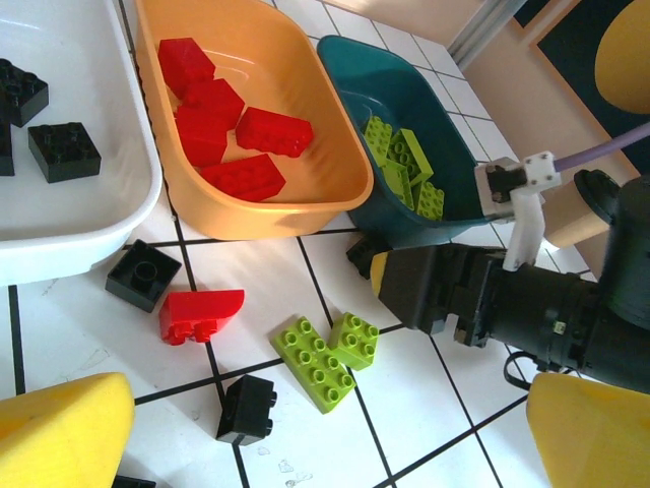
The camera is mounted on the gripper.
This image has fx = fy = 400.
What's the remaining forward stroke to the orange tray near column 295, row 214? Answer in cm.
19.1
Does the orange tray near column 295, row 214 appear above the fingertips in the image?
yes
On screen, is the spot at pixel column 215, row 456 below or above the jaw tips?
below
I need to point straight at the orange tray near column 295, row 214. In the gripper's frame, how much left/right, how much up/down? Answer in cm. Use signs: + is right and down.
(-2.2, 3.2)
